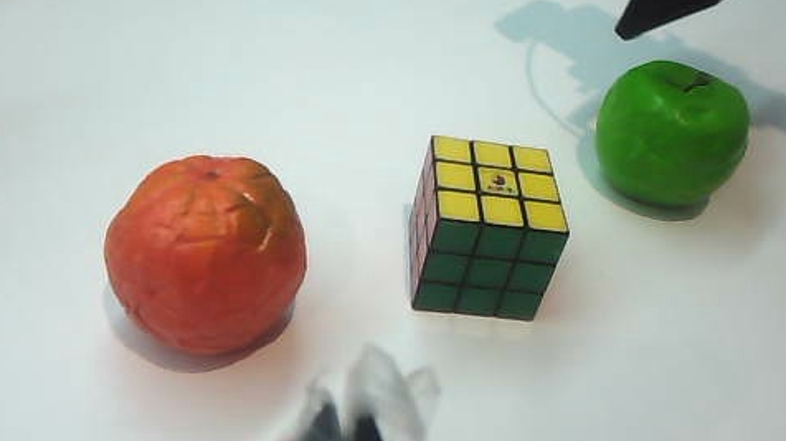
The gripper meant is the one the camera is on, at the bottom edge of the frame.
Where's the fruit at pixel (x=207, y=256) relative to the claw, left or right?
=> Left
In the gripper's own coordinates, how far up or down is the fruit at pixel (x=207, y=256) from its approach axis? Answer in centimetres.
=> Down 8.3 cm
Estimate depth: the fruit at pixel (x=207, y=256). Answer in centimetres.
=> Approximately 26.1 cm
